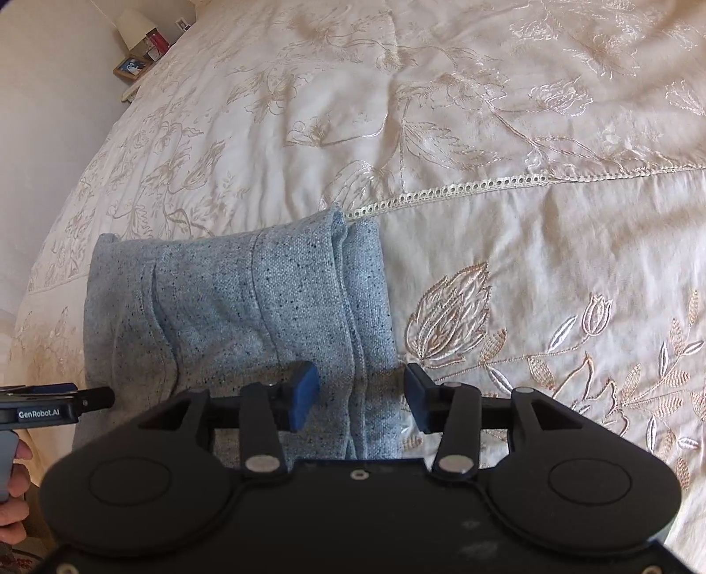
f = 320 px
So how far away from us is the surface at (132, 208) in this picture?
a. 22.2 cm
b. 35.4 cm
b. 35.4 cm
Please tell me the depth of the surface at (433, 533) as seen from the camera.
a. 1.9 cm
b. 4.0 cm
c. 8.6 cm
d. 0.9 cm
b. 4.0 cm
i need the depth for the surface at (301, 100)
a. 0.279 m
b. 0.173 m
a. 0.279 m
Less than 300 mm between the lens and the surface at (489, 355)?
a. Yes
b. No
a. Yes
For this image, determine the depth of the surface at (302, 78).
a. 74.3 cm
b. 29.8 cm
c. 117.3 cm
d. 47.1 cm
b. 29.8 cm
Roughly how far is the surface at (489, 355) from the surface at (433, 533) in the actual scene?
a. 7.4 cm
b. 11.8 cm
b. 11.8 cm
